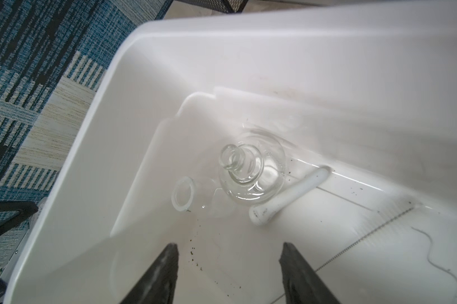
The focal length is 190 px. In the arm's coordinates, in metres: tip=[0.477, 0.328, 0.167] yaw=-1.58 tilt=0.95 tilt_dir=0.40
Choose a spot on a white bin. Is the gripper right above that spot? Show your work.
White bin: pixel (373, 84)
Where the gripper would land: (289, 240)
Gap right in the image ≈ 0.074 m
Gap up in the image ≈ 0.063 m
Image right, in the arm's axes = (cos(yaw), sin(yaw)) = (cos(-1.58), sin(-1.58)) = (-0.009, -1.000)
Image up, in the arm's axes = (-sin(yaw), cos(yaw)) = (1.000, -0.009)
Move = gap right × image right + gap up × image up = 0.074 × (-0.009, -1.000) + 0.063 × (1.000, -0.009) = (0.062, -0.075) m
Target = tip + move = (0.477, 0.328) + (0.062, -0.075) = (0.539, 0.253) m
Distance to move = √(0.062² + (-0.075)²) = 0.097 m
Lined up (within 0.02 m)? 0.097 ≥ 0.02, so no
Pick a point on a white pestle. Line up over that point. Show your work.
White pestle: pixel (261, 213)
Where the gripper would land: (289, 240)
Gap right in the image ≈ -0.023 m
Gap up in the image ≈ 0.027 m
Image right, in the arm's axes = (cos(yaw), sin(yaw)) = (cos(-1.58), sin(-1.58)) = (-0.009, -1.000)
Image up, in the arm's axes = (-sin(yaw), cos(yaw)) = (1.000, -0.009)
Move = gap right × image right + gap up × image up = -0.023 × (-0.009, -1.000) + 0.027 × (1.000, -0.009) = (0.027, 0.023) m
Target = tip + move = (0.477, 0.328) + (0.027, 0.023) = (0.504, 0.351) m
Distance to move = √(0.027² + 0.023²) = 0.035 m
Lined up before the move (within 0.02 m)? 0.035 ≥ 0.02, so no
